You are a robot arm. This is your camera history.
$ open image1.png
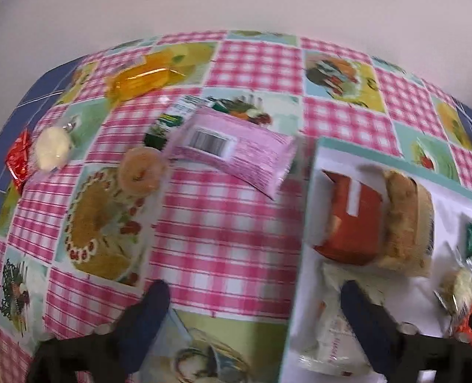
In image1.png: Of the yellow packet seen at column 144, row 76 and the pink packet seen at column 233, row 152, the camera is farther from the yellow packet.
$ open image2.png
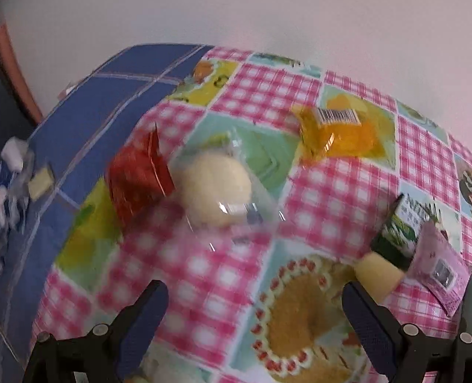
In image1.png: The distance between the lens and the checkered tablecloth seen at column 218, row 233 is 7.3 in.
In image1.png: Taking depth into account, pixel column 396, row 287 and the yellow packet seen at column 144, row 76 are 14.2 in apart.
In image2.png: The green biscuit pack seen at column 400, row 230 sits 6.4 in from the camera.
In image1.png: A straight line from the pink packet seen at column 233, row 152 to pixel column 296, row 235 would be 3.4 in long.
